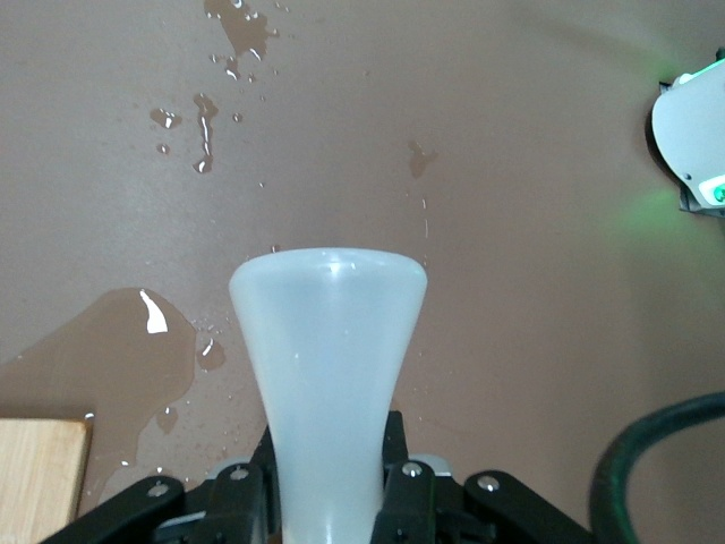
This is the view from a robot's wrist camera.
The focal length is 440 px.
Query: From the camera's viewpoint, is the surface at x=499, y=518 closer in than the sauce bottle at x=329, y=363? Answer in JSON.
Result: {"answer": true}
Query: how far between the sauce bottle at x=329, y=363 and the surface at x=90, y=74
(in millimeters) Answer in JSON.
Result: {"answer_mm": 350}
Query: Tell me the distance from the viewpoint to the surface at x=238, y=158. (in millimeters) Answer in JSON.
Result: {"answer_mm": 369}
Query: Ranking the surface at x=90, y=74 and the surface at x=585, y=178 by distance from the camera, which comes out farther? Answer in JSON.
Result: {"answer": "surface at x=585, y=178"}
